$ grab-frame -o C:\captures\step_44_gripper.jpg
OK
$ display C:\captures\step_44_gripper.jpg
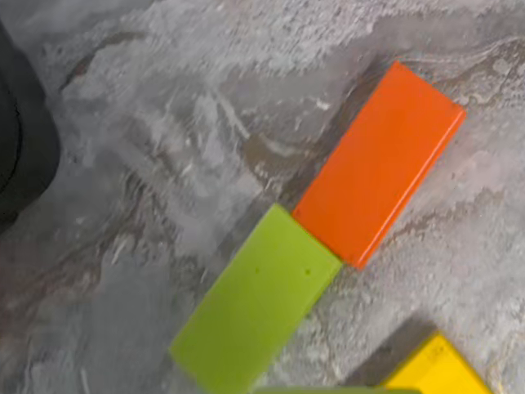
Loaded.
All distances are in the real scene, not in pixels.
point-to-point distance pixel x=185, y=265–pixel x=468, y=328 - 102 millimetres
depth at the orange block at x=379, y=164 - 175 millimetres
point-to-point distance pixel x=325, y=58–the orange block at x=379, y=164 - 45 millimetres
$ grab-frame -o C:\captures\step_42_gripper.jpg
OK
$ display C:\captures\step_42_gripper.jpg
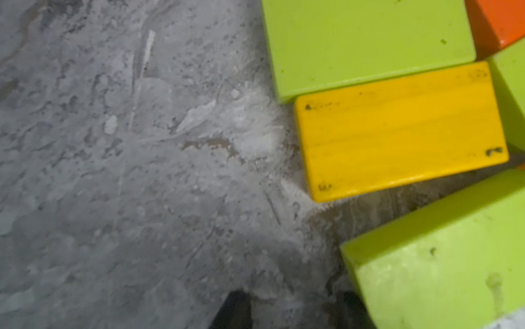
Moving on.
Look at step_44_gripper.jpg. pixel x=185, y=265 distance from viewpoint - 208 millimetres
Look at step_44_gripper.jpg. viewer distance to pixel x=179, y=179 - 210 millimetres
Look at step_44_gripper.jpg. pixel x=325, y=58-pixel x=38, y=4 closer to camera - Pixel x=325, y=58
